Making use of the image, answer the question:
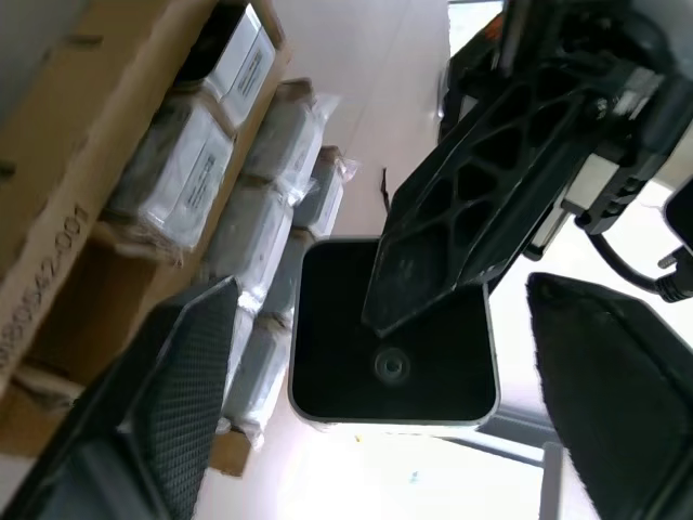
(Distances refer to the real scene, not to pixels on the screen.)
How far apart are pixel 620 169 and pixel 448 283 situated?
54 millimetres

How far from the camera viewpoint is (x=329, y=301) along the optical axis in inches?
4.14

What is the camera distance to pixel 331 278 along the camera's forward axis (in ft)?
0.351

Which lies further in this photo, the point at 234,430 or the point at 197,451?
the point at 234,430

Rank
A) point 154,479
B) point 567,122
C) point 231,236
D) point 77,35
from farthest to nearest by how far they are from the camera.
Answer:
point 231,236, point 77,35, point 567,122, point 154,479

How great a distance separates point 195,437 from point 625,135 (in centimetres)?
11.6

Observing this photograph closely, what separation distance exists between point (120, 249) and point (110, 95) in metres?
0.047

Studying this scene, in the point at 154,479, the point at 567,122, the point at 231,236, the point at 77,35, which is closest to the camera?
the point at 154,479

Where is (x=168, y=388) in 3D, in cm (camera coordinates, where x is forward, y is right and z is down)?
(6.3, -2.6, 1.9)

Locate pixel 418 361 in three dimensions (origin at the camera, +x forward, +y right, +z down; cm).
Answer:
(9.8, 1.8, 2.4)

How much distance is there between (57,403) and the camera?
0.383 feet

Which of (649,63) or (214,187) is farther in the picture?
(214,187)

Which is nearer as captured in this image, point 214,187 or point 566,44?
point 566,44

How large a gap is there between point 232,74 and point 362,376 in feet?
0.386

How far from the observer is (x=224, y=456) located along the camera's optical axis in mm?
205

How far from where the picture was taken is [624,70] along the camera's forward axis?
9.9 cm

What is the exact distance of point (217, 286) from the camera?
0.282 feet

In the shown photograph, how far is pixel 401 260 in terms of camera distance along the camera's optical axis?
100 millimetres

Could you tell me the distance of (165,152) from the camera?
5.12 inches

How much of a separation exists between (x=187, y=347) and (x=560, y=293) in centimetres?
7.2

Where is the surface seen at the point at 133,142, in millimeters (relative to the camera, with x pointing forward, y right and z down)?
(128, -63, -35)

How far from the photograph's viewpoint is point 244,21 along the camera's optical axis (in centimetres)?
15.2

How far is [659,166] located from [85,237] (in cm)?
15.2
